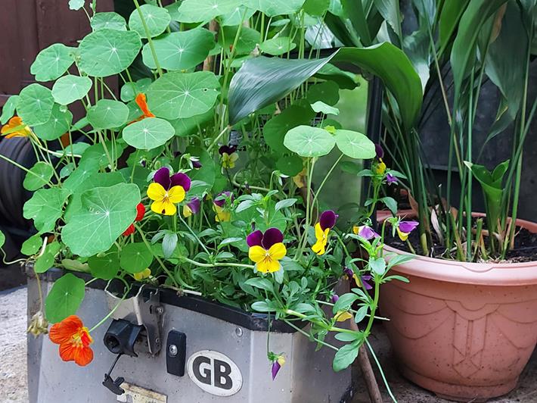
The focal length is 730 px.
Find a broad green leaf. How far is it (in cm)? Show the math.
Pixel: (266, 82)
Endpoints: (228, 101), (419, 82)
Size in pixels = sqrt((419 - 228)^2 + (101 - 82)^2) = 192 px
True size: about 22.2 cm
Distance from the camera = focal length * true size / size in pixels = 730 * 22.2 / 192 = 84.4 cm
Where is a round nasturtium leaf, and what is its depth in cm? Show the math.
Pixel: (183, 94)
Endpoints: (147, 101), (218, 87)
Size in pixels = sqrt((218 - 147)^2 + (101 - 87)^2) = 72 px
True size: about 8.8 cm
Distance from the camera = focal length * true size / size in pixels = 730 * 8.8 / 72 = 89.2 cm
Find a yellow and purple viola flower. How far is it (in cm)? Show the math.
Pixel: (167, 191)
Endpoints: (156, 213), (177, 173)
Size in pixels = sqrt((177 - 156)^2 + (213 - 173)^2) = 45 px
True size: about 4.8 cm
Distance from the camera = focal length * true size / size in pixels = 730 * 4.8 / 45 = 77.9 cm
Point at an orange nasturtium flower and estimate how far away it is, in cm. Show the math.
Pixel: (72, 340)
Endpoints: (61, 321), (86, 364)
Size in pixels = sqrt((86 - 61)^2 + (364 - 321)^2) = 50 px
True size: about 5.7 cm
Distance from the camera = focal length * true size / size in pixels = 730 * 5.7 / 50 = 83.2 cm
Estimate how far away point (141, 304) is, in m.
0.861
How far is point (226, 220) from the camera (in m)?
0.878
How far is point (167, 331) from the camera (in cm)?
85.1
